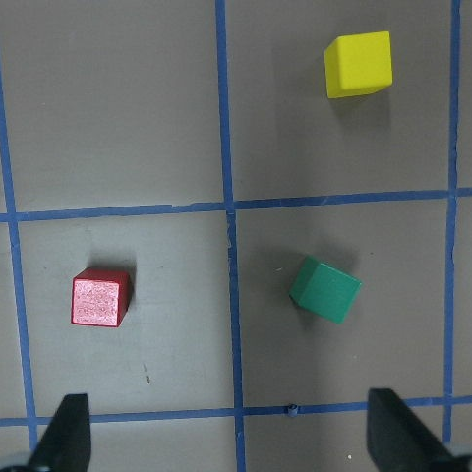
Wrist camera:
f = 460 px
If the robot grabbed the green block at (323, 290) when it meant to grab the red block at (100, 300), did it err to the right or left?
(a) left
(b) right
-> b
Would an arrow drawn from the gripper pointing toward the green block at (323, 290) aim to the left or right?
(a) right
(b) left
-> a
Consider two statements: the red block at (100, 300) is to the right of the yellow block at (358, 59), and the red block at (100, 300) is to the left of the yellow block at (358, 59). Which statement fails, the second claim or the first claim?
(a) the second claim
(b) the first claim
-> b
